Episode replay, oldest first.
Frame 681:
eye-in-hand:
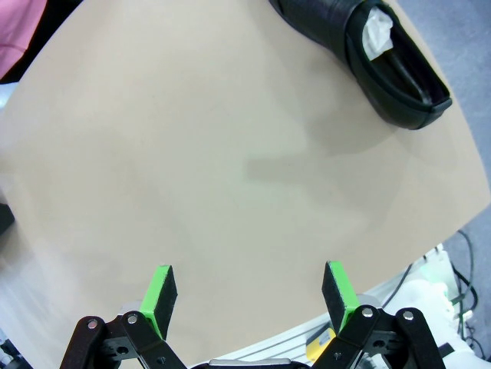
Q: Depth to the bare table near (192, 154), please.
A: about 33.6 cm
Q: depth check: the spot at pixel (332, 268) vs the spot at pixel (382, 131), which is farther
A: the spot at pixel (382, 131)
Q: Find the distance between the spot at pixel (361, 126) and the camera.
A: about 30.2 cm
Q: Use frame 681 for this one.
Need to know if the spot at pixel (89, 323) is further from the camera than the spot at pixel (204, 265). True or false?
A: false
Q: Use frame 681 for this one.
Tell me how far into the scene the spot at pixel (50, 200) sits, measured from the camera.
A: about 38.7 cm
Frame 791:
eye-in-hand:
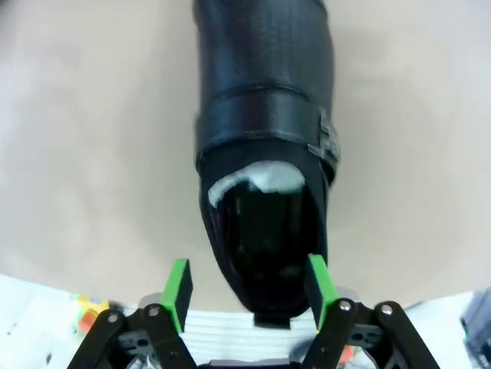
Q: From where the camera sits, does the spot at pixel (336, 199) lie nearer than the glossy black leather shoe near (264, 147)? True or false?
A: false
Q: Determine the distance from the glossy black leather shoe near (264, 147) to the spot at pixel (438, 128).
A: about 16.7 cm
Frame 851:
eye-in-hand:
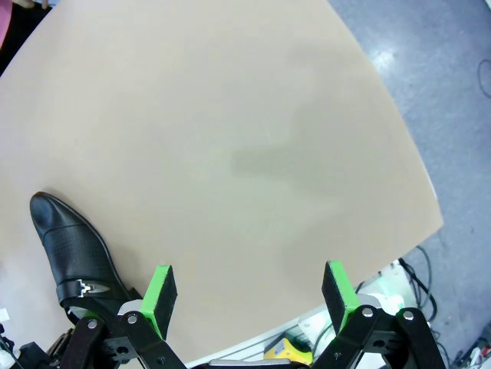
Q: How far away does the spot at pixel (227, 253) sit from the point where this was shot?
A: about 35.5 cm
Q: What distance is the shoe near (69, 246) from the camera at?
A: about 31.5 cm
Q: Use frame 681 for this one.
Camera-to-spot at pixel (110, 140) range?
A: about 34.8 cm
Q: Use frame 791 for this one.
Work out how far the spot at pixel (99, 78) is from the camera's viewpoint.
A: about 20.1 cm
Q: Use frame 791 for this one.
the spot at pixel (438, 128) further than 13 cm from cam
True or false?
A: true
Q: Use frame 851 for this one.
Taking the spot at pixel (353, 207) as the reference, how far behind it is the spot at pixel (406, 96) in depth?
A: about 77.5 cm
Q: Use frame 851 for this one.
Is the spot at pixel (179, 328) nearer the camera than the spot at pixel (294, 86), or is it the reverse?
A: the spot at pixel (294, 86)
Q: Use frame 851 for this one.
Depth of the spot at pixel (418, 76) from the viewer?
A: about 107.4 cm
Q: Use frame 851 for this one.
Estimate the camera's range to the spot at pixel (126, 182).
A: about 33.8 cm
